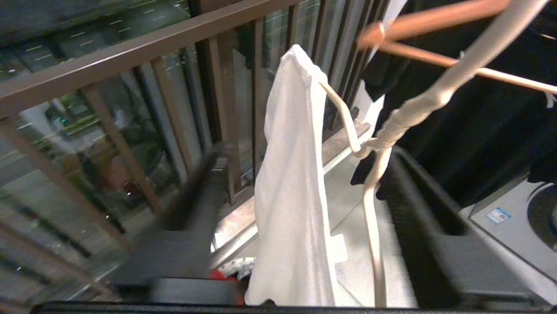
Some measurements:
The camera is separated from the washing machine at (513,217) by 51 inches.
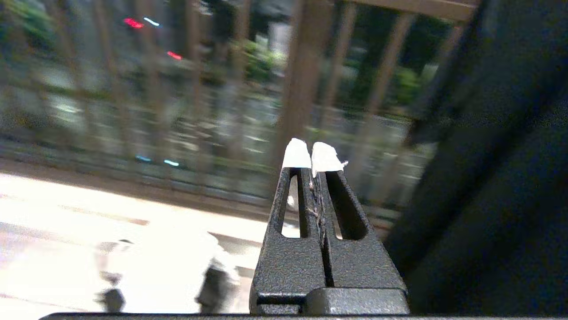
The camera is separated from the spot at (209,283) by 31 inches.
